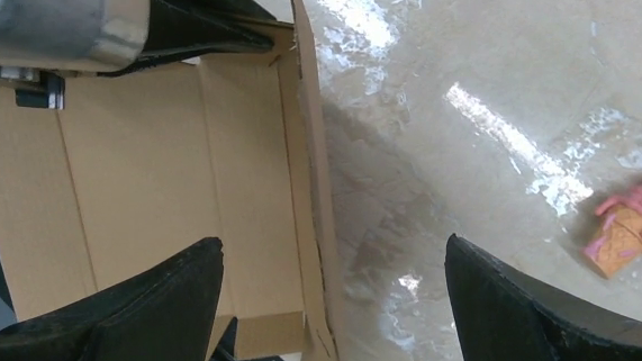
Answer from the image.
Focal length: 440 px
As the picture shows it, must the small pink toy be moved right or left so that it lines up with the unmoving gripper?
left
To get the shallow brown corrugated-cardboard paper box at pixel (163, 159) over to the small pink toy, would it have to go right or left in the image?
right
Which way, up or down in the image, would the shallow brown corrugated-cardboard paper box at pixel (163, 159) have to slide to end up at the small pink toy?
down
